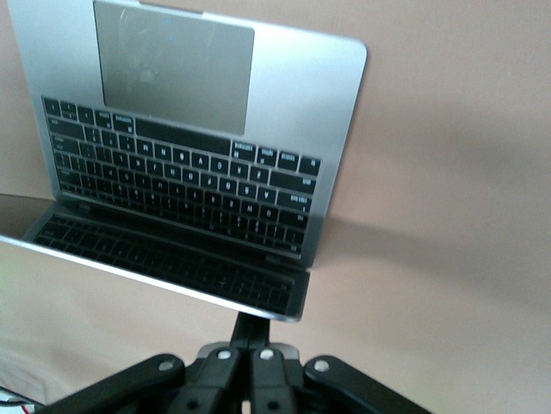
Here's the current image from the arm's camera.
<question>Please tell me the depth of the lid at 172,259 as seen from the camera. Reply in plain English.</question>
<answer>Looking through the camera, the lid at 172,259 is about 31 cm away.</answer>
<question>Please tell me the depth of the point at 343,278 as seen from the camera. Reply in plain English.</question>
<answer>Looking through the camera, the point at 343,278 is about 34 cm away.</answer>
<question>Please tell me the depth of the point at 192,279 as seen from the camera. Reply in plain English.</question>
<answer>Looking through the camera, the point at 192,279 is about 28 cm away.</answer>
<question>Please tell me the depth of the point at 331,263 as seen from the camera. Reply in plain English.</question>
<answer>Looking through the camera, the point at 331,263 is about 34 cm away.</answer>
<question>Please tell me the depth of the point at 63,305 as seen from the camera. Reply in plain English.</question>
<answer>Looking through the camera, the point at 63,305 is about 48 cm away.</answer>
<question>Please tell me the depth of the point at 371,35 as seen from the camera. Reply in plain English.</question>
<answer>Looking through the camera, the point at 371,35 is about 24 cm away.</answer>
